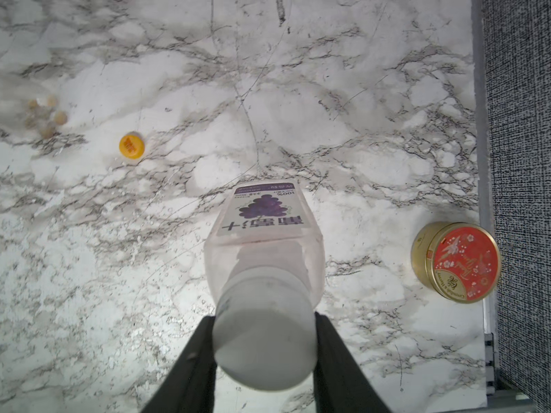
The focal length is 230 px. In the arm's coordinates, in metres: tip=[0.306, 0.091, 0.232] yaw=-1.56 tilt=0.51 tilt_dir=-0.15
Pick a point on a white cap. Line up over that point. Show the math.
White cap: at (265, 343)
Where the gripper would land: (271, 332)
Gap right in the image: about -0.004 m
Gap up in the image: about 0.006 m, after correcting for the viewing angle (in raw pixels, the point is below the landing spot)
Image right, in the arm's axes = (cos(yaw), sin(yaw)) = (cos(-1.56), sin(-1.56)) = (0.011, -1.000)
Image up, in the arm's axes = (-sin(yaw), cos(yaw)) = (1.000, 0.011)
Move = gap right * image right + gap up * image up = -0.004 * (0.011, -1.000) + 0.006 * (1.000, 0.011) = (0.006, 0.004) m
New position = tip + move = (0.306, 0.091) + (0.006, 0.004) = (0.312, 0.095) m
Distance to move = sqrt(0.006^2 + 0.004^2) = 0.007 m
Lined up to begin with (within 0.02 m)? 0.007 < 0.02, so yes
